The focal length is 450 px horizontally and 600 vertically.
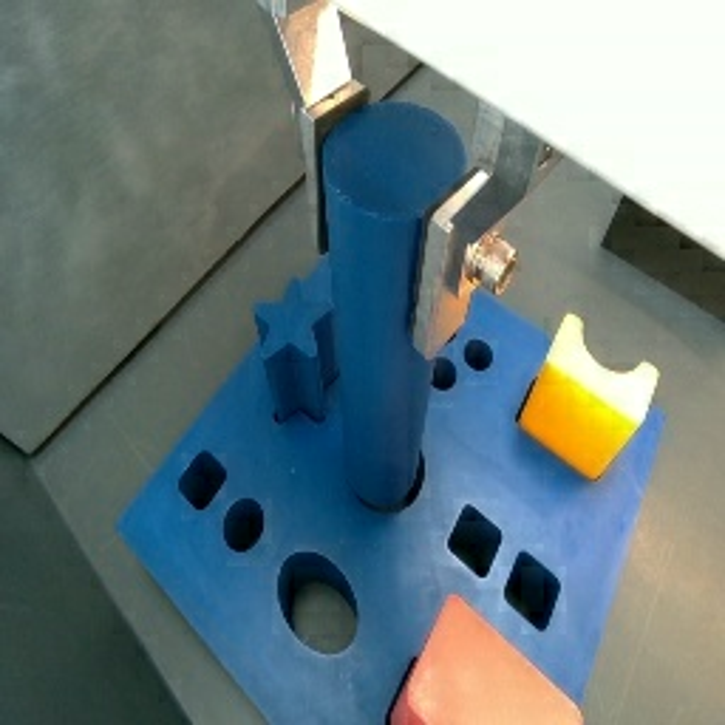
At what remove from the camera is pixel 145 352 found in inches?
13.93

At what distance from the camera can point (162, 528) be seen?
24.2 centimetres

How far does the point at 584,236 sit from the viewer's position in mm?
395

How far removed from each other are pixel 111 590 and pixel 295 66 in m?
0.27

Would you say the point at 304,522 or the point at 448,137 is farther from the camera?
the point at 304,522

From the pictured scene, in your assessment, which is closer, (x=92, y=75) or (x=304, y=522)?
(x=304, y=522)

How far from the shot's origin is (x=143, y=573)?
281 mm

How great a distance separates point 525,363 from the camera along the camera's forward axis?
0.28 m

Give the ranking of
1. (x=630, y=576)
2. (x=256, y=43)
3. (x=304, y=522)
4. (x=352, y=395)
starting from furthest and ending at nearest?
(x=256, y=43) > (x=630, y=576) > (x=304, y=522) > (x=352, y=395)

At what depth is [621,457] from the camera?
0.25 metres

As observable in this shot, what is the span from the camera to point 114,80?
1.098 feet

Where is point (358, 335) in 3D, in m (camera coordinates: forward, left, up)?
(0.155, -0.001, 0.008)

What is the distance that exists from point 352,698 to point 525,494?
121 millimetres

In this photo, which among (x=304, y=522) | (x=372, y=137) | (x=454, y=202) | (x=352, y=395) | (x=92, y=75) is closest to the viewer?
(x=454, y=202)

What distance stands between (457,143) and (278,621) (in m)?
0.18

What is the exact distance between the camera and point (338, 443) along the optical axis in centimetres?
26.1

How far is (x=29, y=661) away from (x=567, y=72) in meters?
0.26

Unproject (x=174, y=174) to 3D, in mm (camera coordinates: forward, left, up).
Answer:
(362, 147, 118)

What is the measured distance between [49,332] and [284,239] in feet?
0.63

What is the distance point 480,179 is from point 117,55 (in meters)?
0.34

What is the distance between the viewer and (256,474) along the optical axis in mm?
254

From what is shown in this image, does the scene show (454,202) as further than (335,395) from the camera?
No

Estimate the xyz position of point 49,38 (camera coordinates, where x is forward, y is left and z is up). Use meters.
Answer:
(0.312, 0.216, 0.174)
